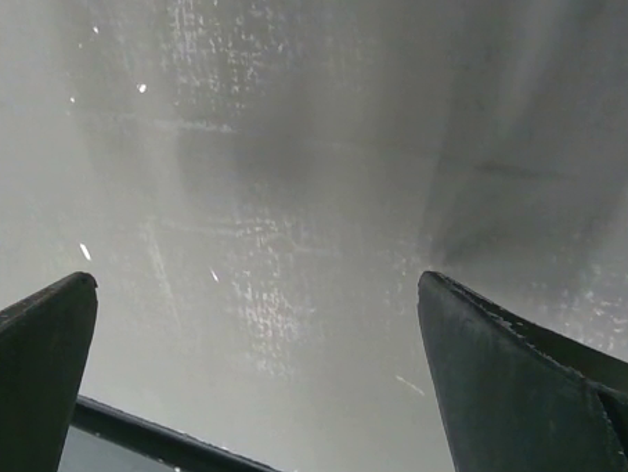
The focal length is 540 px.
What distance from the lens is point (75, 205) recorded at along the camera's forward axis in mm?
201

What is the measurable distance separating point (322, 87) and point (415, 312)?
76mm

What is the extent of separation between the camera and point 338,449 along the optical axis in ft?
0.771

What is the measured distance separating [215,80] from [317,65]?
0.101ft

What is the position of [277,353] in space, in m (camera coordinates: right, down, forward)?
(-0.014, 0.045, 0.211)

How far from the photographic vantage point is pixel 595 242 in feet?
0.448

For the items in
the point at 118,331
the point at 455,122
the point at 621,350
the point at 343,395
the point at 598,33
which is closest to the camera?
the point at 598,33

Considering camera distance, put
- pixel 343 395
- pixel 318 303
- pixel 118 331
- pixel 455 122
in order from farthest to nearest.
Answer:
pixel 118 331, pixel 343 395, pixel 318 303, pixel 455 122

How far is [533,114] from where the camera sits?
0.403 ft

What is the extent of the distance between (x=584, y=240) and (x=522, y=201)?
0.018 meters

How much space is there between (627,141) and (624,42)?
22 mm

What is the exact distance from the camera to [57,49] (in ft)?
0.518

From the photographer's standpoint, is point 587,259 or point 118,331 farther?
point 118,331

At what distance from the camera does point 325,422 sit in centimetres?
22.6

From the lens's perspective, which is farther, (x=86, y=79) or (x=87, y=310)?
(x=86, y=79)

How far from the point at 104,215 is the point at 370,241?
10.2 centimetres

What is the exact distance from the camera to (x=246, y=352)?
0.713 feet

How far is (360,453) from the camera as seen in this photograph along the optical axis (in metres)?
0.231

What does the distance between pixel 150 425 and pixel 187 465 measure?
3.2 cm

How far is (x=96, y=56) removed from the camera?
0.505 feet

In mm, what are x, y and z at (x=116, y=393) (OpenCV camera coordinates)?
(-105, 84, 284)

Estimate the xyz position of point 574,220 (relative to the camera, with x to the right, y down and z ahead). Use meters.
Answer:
(0.062, -0.004, 0.135)

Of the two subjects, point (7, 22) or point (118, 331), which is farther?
point (118, 331)
